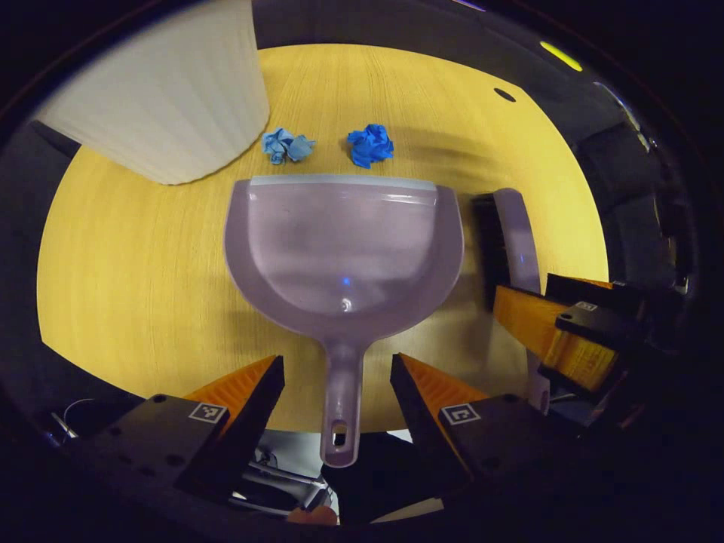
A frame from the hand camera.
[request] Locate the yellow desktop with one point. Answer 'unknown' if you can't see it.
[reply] (133,249)
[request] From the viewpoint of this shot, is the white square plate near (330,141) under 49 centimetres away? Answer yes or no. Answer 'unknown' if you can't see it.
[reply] unknown
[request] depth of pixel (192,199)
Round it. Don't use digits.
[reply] twenty centimetres
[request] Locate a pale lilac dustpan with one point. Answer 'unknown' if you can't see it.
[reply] (344,249)
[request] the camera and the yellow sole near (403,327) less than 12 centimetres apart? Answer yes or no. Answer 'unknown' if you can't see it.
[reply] unknown
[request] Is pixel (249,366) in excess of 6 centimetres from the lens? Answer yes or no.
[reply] yes
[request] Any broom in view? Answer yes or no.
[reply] yes
